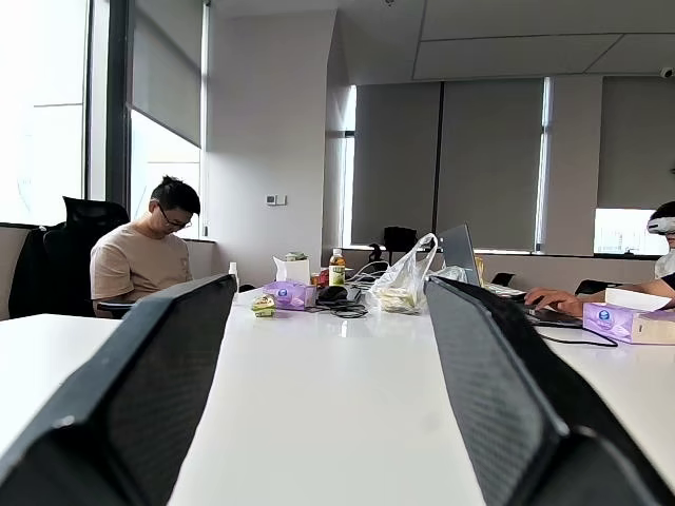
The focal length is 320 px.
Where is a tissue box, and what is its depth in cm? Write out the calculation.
Pixel: (291, 295)
Edge pixels: (264, 294), (315, 297)
Size in pixels = sqrt((315 - 264)**2 + (297 - 294)**2) = 51 px
Actual size ~ 13.9 cm
Distance from the camera = focal length * actual size / size in pixels = 320 * 13.9 / 51 = 87.2 cm
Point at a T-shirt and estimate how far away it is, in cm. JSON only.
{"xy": [132, 266], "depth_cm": 132.5}
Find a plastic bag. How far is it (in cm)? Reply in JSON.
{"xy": [397, 292], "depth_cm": 87.0}
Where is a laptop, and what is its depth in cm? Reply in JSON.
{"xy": [456, 239], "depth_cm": 86.5}
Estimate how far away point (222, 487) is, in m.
0.195
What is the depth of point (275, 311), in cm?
77.3
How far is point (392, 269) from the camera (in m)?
0.887
